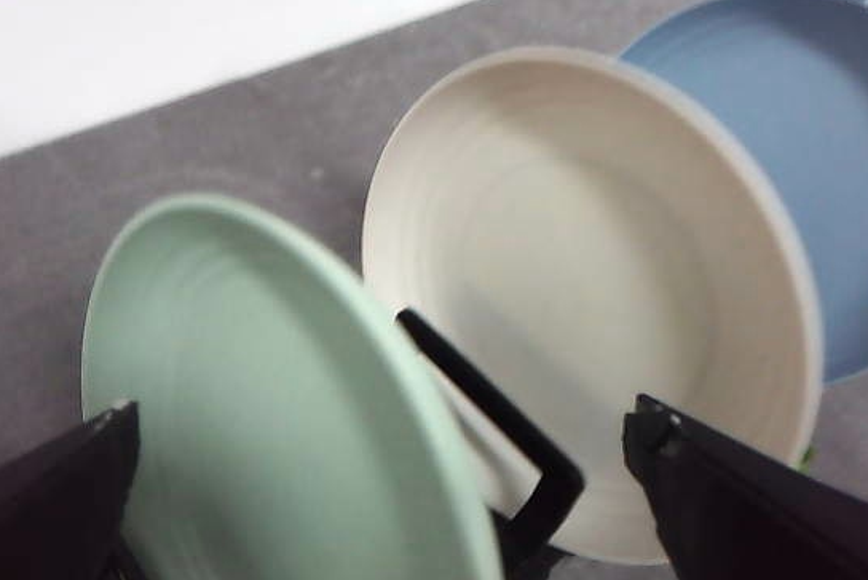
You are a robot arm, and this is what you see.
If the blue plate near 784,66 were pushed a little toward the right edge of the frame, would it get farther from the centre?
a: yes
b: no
a
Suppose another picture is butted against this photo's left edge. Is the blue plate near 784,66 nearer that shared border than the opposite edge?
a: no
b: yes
a
